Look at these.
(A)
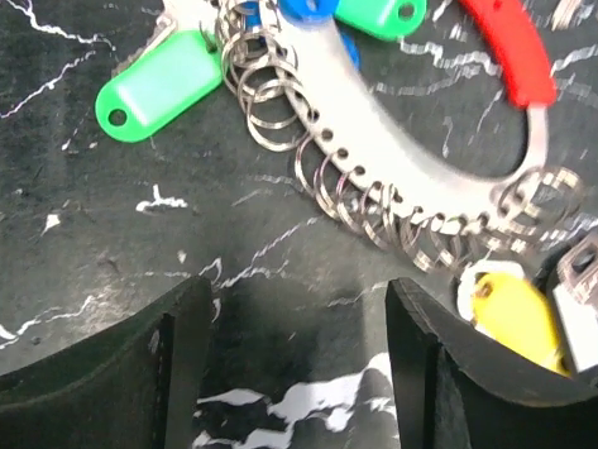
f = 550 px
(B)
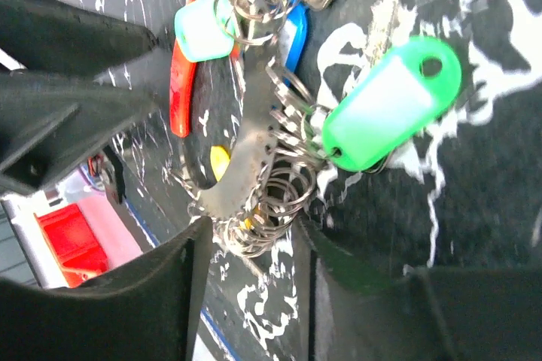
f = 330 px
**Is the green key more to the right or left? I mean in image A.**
left

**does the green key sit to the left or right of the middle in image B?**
right

